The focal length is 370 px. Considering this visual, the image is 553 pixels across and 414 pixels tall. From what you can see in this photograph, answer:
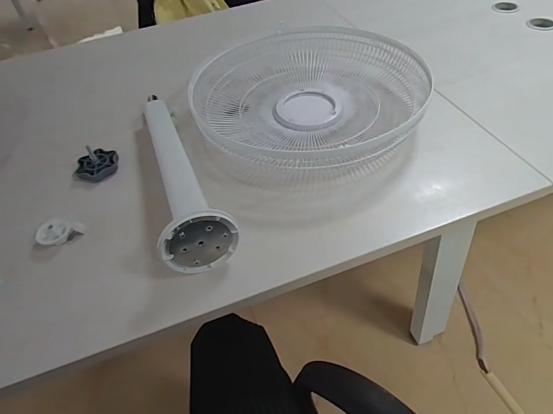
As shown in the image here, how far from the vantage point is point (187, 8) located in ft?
4.667

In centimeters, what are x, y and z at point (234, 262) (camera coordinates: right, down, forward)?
(-5.9, 7.8, 52.5)

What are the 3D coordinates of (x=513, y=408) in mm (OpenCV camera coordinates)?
(666, 568, 1035)

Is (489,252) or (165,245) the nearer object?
(165,245)

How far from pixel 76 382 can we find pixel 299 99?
39.37 inches

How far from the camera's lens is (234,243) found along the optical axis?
52.2cm

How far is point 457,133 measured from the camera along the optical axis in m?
0.689

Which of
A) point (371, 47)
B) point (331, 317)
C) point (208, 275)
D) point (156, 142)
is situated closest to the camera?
point (208, 275)

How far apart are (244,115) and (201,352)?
46.8 cm

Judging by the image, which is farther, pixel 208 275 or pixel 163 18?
pixel 163 18

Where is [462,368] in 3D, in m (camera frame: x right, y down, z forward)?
(0.569, 0.493, 1.128)

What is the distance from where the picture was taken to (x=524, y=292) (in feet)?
4.139

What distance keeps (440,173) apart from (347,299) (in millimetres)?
775

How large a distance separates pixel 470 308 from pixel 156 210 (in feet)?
3.617

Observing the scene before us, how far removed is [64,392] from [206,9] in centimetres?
134.2

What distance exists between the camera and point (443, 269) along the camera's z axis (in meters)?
0.938

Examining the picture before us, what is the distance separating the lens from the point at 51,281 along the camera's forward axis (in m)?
0.604

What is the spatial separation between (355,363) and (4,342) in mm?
989

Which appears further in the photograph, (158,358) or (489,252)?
(489,252)

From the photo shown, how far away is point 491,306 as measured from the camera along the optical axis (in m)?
1.242

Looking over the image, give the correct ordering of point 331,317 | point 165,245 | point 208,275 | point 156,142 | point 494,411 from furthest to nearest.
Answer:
point 331,317 → point 494,411 → point 156,142 → point 208,275 → point 165,245

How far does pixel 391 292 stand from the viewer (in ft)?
4.149

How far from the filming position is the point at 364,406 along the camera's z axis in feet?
2.270
